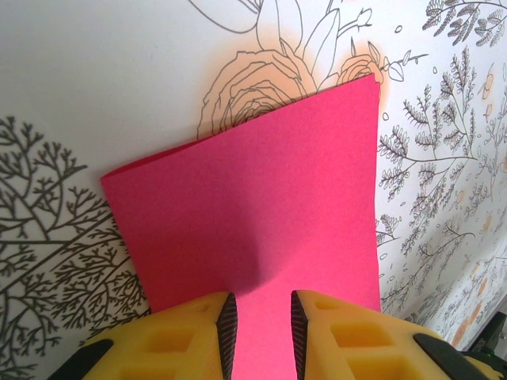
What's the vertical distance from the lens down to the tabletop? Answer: The camera is at 65 mm.
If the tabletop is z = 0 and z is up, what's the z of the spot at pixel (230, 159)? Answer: It's 0 mm up.
